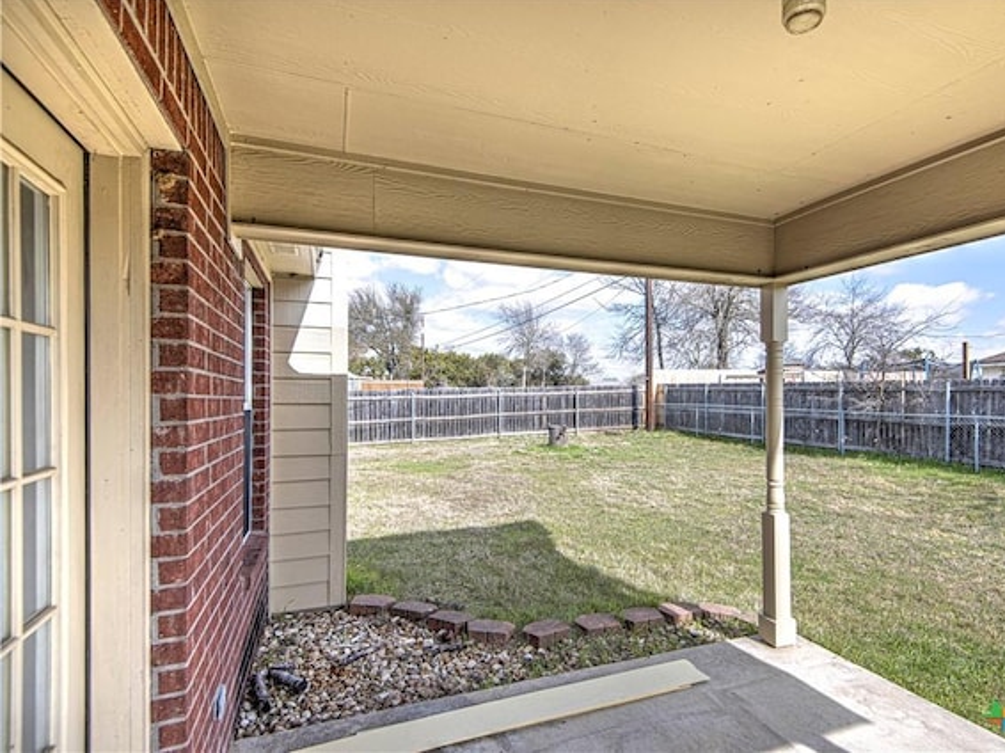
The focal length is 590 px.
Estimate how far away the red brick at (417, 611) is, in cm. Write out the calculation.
Edges: (390, 608), (433, 612)
Physical span ~ 28.2 cm
Span in pixels = sqrt((433 - 390)**2 + (612 - 608)**2) = 43 px
Distance = focal length * physical span / span in pixels = 590 * 28.2 / 43 = 386.9 cm
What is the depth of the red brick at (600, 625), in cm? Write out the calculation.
Edges: (576, 626), (619, 621)
Physical span ~ 26.5 cm
Span in pixels = sqrt((619 - 576)**2 + (626 - 621)**2) = 43 px
Distance = focal length * physical span / span in pixels = 590 * 26.5 / 43 = 363.6 cm
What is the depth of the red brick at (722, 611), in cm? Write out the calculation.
Edges: (697, 606), (742, 615)
Physical span ~ 29.9 cm
Span in pixels = sqrt((742 - 697)**2 + (615 - 606)**2) = 46 px
Distance = focal length * physical span / span in pixels = 590 * 29.9 / 46 = 383.5 cm
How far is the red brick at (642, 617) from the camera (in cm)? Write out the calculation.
Edges: (622, 620), (663, 615)
Physical span ~ 25.6 cm
Span in pixels = sqrt((663 - 622)**2 + (620 - 615)**2) = 41 px
Distance = focal length * physical span / span in pixels = 590 * 25.6 / 41 = 368.4 cm
